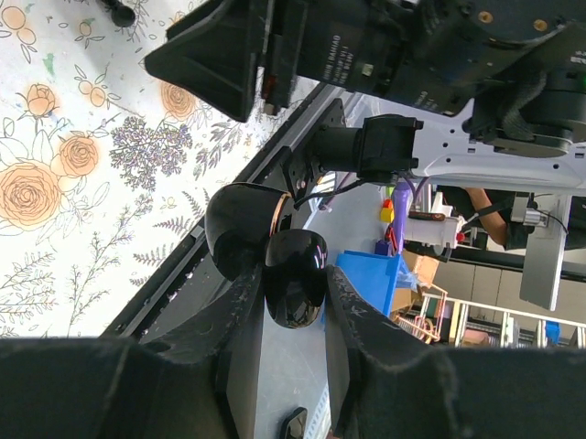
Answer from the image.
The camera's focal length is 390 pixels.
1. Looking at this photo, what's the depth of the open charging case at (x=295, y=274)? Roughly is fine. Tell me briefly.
Maybe 0.12 m.
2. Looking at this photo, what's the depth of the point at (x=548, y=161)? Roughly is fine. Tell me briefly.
Its depth is about 0.42 m.
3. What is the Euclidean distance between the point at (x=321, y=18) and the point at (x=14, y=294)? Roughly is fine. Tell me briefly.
0.24 m
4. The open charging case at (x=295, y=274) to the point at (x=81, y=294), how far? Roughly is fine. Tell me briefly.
0.21 m
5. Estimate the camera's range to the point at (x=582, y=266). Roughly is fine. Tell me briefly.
Roughly 4.12 m.
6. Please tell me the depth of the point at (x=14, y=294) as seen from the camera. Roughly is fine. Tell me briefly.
The camera is 0.24 m from the point at (x=14, y=294).
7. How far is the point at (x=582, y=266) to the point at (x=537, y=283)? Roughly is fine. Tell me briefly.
Straight line: 3.97 m.
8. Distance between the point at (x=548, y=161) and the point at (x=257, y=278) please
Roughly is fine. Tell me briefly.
Approximately 0.42 m.
